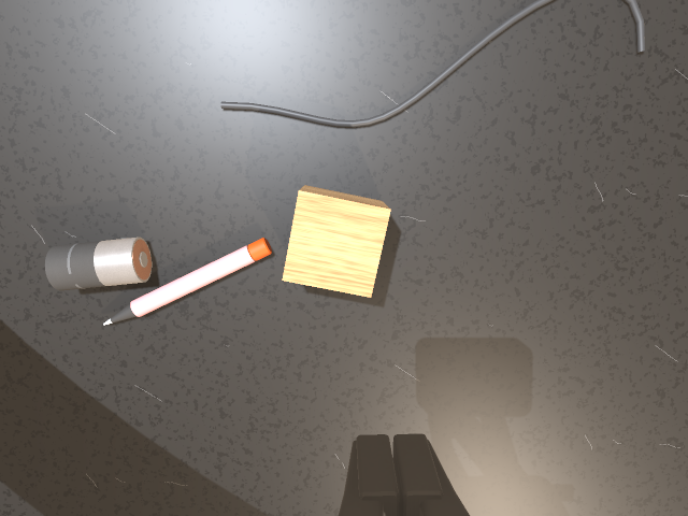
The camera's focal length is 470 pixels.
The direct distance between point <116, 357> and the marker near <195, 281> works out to 9.8 centimetres.
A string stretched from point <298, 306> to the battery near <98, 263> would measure 14.5 centimetres.
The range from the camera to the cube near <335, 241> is 29.5 centimetres.
